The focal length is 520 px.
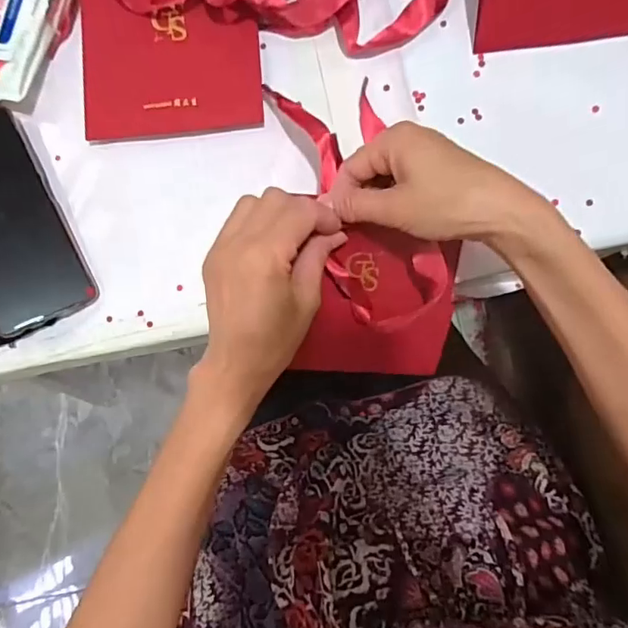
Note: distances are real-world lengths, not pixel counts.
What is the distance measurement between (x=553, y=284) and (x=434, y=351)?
128 millimetres

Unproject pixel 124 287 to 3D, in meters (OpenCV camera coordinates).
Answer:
(-0.150, -0.021, 0.406)

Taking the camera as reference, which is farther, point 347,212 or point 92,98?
point 92,98

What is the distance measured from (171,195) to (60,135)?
0.104m

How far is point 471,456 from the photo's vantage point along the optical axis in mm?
506

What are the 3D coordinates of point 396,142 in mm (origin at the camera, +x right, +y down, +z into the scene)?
(49, -102, 316)

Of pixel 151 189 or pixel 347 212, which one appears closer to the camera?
pixel 347 212

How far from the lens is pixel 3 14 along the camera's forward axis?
397mm

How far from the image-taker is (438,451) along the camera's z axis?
0.514 m

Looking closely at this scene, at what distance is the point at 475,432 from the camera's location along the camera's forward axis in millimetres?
517

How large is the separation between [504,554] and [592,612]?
86 millimetres

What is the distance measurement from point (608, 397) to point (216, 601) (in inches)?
14.19

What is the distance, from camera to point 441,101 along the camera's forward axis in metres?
0.403

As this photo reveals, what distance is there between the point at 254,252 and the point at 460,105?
219 millimetres

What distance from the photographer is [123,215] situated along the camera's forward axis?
0.405 m

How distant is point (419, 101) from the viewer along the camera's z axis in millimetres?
403

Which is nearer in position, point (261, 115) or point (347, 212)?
point (347, 212)

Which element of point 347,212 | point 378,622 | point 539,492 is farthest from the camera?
point 539,492

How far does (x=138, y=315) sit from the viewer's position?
0.404 metres

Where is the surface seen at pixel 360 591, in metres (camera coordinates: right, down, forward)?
(0.034, 0.208, 0.393)

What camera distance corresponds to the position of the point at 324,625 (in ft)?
1.241

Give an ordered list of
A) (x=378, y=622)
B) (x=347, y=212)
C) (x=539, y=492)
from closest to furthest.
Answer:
1. (x=347, y=212)
2. (x=378, y=622)
3. (x=539, y=492)

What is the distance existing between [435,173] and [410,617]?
305mm
